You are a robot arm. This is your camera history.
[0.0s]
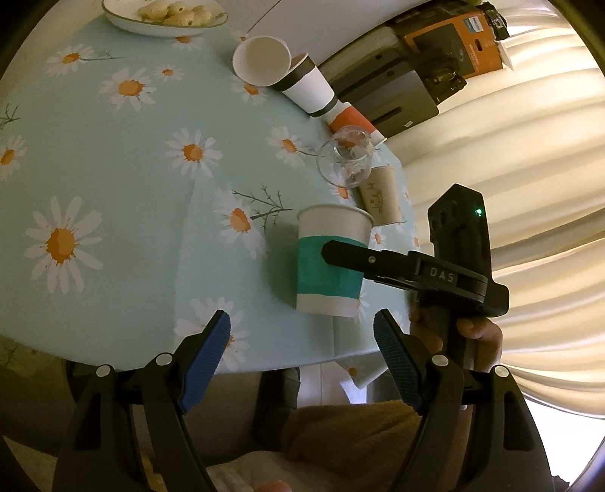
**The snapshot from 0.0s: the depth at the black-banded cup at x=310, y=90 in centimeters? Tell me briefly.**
Estimated at 26.9 cm.

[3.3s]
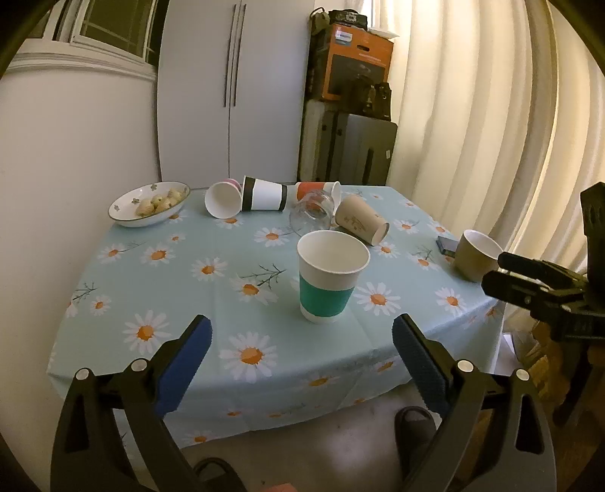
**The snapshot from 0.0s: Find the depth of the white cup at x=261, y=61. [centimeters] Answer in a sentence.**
It's roughly 22.1 cm from the lens.

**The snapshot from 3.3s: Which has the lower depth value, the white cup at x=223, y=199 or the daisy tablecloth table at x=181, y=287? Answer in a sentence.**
The daisy tablecloth table is in front.

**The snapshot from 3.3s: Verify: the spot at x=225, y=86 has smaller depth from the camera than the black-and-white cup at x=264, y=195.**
Nope

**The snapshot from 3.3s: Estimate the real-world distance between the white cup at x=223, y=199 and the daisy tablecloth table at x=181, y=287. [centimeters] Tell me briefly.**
Just about 21.2 cm.

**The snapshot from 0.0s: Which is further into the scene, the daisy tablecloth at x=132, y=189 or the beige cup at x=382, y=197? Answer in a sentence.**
The beige cup is the farther one.

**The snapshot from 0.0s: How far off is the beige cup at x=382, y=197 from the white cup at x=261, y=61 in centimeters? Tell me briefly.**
roughly 26.1 cm

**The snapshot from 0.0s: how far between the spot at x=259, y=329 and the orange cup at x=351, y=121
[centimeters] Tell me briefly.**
Approximately 32.9 cm.

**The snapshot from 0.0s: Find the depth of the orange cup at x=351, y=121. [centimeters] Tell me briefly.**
Roughly 32.6 cm from the viewpoint.

